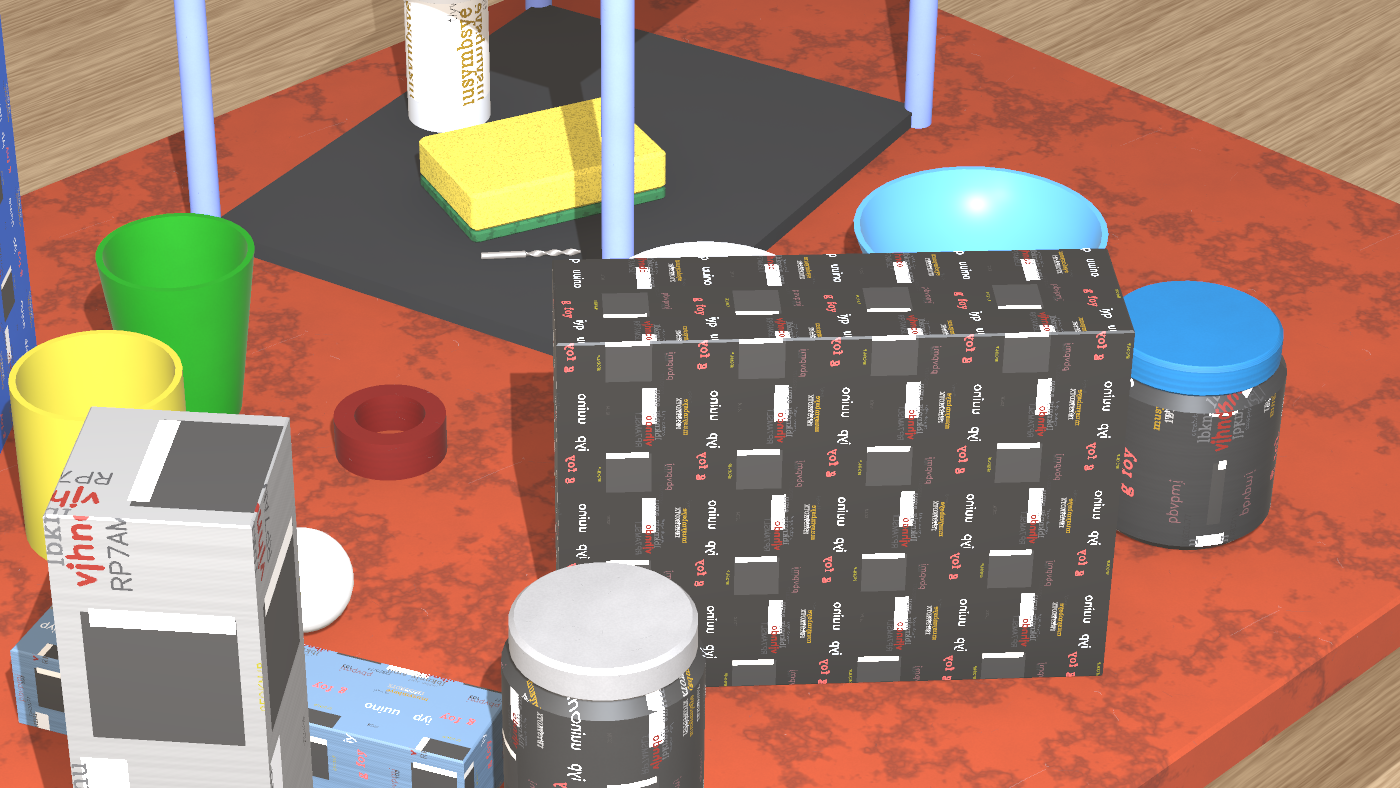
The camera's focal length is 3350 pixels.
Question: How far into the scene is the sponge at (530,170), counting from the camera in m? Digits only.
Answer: 1.66

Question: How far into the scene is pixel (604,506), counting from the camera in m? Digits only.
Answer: 1.32

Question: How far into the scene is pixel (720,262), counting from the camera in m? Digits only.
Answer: 1.33

